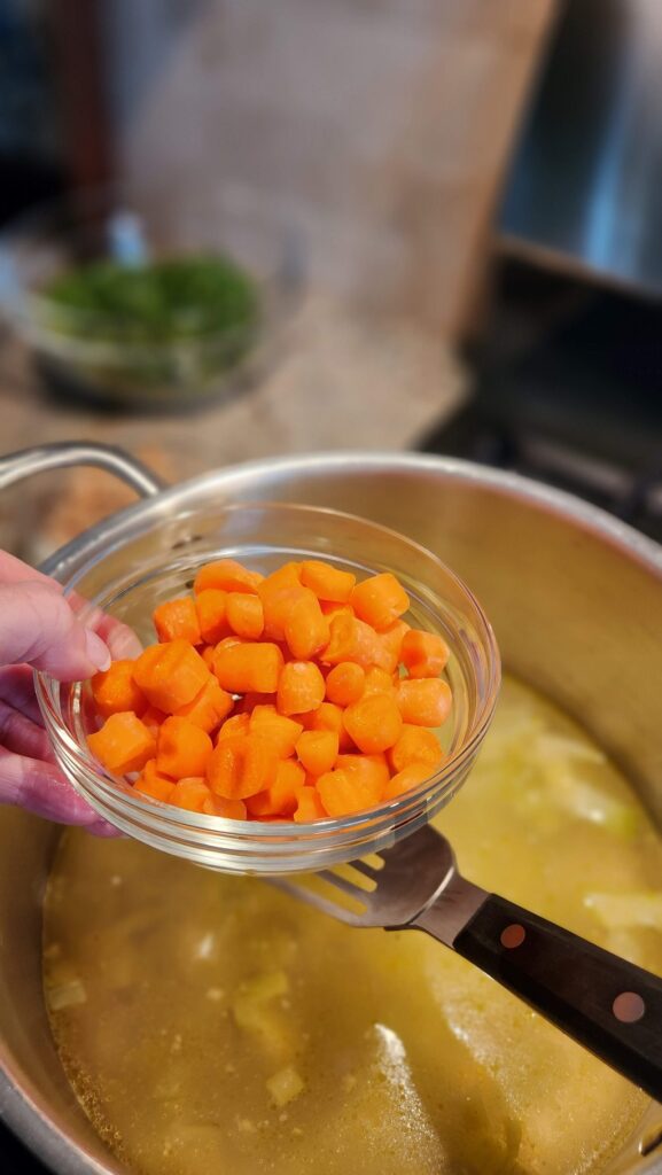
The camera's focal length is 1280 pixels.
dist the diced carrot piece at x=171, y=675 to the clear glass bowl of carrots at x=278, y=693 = 1.1 inches
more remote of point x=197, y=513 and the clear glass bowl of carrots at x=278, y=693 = point x=197, y=513
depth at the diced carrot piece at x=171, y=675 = 12.7 inches
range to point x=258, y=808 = 12.8 inches
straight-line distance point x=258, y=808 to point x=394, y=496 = 5.3 inches
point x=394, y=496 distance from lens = 16.6 inches
